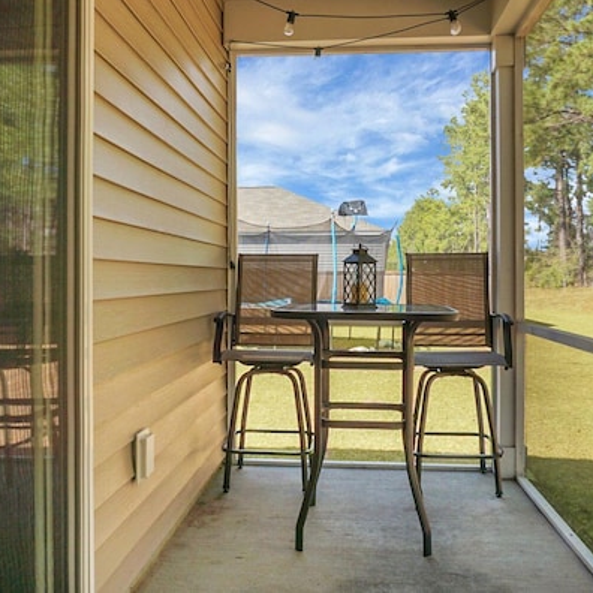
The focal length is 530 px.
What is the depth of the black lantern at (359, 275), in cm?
267.6
